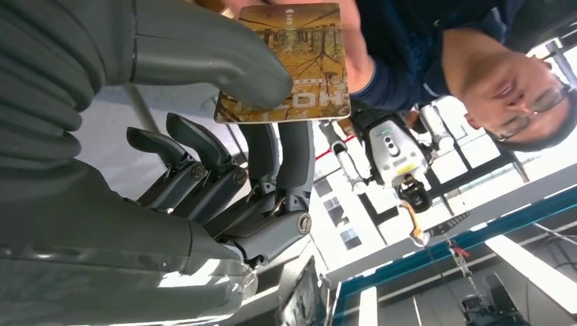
the point at <364, 186> observed depth (feet):
5.8
